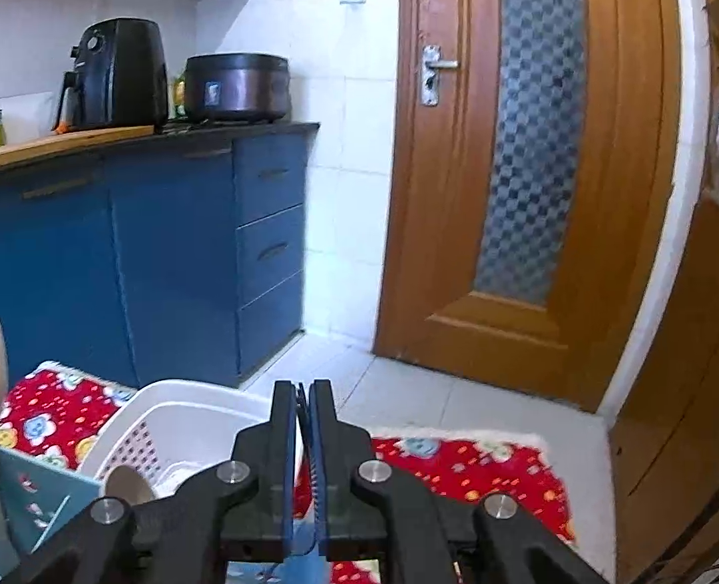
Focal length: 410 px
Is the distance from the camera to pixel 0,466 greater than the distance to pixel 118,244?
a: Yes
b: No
b
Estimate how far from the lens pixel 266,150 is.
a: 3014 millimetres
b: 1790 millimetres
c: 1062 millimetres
c
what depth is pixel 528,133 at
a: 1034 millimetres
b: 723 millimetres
a
